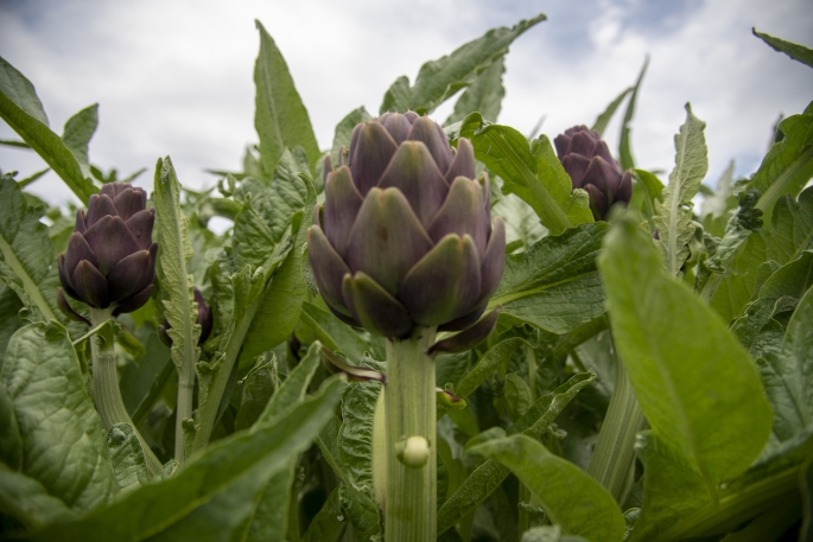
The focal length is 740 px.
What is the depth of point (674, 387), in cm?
33.2
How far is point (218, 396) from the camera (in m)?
0.534
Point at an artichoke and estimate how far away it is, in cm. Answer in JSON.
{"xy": [405, 230], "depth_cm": 36.1}
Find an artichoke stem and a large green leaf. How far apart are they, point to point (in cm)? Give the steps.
Artichoke stem: at (112, 384), depth ≈ 53.4 cm
Large green leaf: at (681, 193), depth ≈ 53.7 cm
Offset across the image ≈ 43.3 cm
Depth offset = 53.7 - 53.4 = 0.3 cm
Total distance = sqrt(offset across the image^2 + depth offset^2) = sqrt(43.3^2 + 0.3^2) = 43.3 cm
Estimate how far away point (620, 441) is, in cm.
48.8
